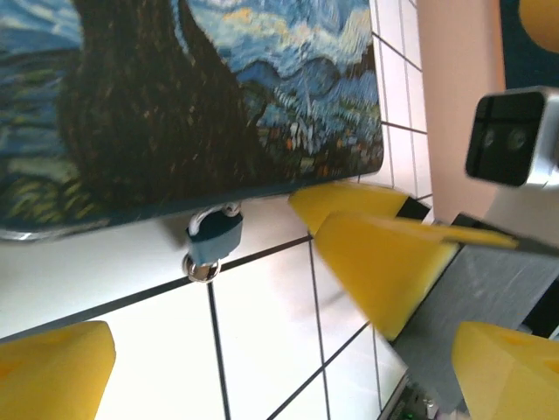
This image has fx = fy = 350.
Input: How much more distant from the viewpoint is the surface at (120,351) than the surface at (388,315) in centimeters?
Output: 3.7cm.
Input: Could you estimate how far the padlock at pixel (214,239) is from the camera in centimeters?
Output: 14.9cm.
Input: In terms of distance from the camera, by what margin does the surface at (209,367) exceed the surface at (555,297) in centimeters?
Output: 5.8cm.
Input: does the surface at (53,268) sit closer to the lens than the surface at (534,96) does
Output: Yes.
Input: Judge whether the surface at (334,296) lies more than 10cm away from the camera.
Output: Yes.
